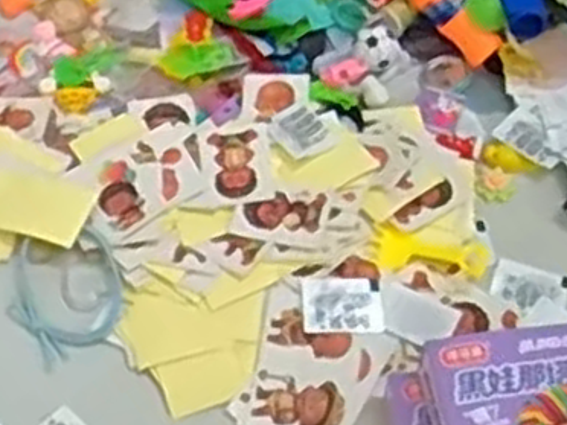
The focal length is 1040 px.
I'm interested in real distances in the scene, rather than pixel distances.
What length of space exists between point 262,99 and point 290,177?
46 mm

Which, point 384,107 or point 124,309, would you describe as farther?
point 384,107

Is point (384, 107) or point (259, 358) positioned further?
point (384, 107)

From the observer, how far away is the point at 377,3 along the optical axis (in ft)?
1.681

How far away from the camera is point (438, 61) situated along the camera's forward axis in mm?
515

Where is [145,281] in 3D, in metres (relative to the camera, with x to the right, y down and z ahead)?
(-0.058, 0.029, 0.436)

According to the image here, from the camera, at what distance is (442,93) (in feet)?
1.643

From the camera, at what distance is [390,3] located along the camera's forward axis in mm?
517

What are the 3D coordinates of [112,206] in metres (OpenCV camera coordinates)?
(-0.074, -0.003, 0.451)

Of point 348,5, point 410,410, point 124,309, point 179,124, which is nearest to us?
point 410,410

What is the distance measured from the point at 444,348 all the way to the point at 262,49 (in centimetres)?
20.1

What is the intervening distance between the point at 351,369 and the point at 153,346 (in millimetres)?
81

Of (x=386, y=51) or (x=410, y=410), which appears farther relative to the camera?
(x=386, y=51)

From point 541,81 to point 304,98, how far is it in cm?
11.6

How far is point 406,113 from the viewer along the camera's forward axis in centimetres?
48.5

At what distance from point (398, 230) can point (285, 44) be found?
0.122m

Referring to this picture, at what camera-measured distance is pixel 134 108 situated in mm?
486

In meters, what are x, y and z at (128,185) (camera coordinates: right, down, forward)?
(-0.068, -0.012, 0.457)

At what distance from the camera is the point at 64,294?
43.8 centimetres

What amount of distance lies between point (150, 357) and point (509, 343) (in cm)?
14.3

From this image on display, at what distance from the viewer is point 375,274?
1.425 feet

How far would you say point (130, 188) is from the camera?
457 millimetres

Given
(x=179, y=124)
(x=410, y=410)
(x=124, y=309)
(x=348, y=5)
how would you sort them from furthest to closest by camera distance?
(x=348, y=5) → (x=179, y=124) → (x=124, y=309) → (x=410, y=410)
